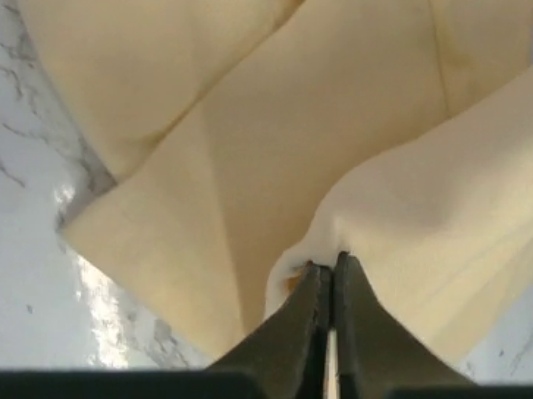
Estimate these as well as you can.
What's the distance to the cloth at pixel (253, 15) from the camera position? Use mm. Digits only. 232
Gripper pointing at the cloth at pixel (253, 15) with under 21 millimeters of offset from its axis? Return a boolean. false
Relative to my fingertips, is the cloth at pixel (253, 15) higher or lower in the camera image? higher
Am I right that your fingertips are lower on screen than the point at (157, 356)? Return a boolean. false
